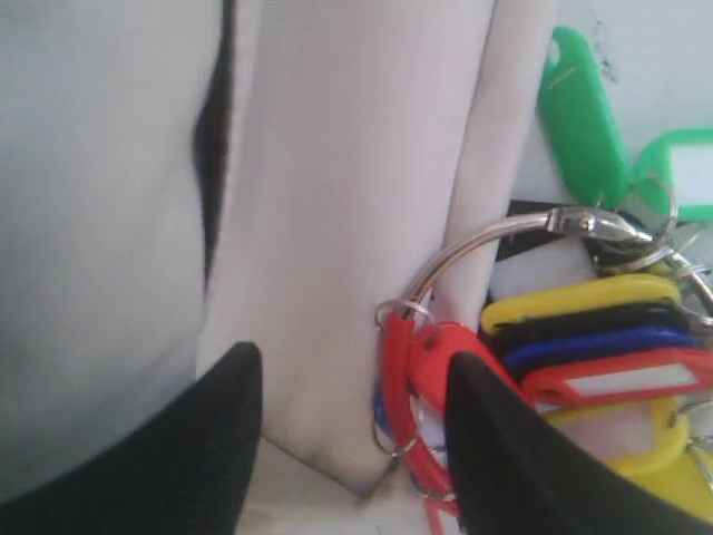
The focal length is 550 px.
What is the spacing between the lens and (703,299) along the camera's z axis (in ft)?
0.40

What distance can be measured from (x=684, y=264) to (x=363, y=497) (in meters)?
0.11

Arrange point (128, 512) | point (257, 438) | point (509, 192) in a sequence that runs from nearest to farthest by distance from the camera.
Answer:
1. point (128, 512)
2. point (257, 438)
3. point (509, 192)

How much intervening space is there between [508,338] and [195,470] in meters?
0.10

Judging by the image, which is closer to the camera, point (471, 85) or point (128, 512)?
point (128, 512)

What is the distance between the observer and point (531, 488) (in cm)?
7.1

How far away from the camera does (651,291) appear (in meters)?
0.12

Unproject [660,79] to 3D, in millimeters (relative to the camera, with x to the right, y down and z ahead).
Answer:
(75, -40, 136)

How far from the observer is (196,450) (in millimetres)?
76

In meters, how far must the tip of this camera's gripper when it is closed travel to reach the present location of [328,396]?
0.04

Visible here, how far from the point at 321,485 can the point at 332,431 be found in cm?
1.9

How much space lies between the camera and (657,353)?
0.407ft

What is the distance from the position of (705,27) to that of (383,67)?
3.02 inches

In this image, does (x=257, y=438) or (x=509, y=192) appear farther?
(x=509, y=192)

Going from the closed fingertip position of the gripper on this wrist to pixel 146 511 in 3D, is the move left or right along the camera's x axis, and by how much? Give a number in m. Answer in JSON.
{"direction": "left", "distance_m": 0.022}

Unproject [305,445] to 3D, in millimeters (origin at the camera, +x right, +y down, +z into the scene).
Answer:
(-15, 61, 167)

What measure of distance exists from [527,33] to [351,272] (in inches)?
2.83

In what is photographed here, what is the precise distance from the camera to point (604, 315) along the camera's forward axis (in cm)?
13.2

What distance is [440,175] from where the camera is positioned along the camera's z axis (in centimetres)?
13.8

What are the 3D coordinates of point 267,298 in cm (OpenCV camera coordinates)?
(-2.4, 1.5, 15.4)

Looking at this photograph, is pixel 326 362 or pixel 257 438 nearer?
pixel 257 438

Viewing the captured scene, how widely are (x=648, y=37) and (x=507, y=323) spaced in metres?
0.08

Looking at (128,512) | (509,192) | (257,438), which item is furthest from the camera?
(509,192)

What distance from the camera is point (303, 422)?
164mm

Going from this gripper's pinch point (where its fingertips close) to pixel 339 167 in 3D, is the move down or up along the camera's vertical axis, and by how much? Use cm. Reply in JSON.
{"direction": "up", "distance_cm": 5.1}

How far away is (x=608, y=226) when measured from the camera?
13.0 cm

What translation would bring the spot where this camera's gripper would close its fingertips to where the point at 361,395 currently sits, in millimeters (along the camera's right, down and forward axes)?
(2, 10, 32)
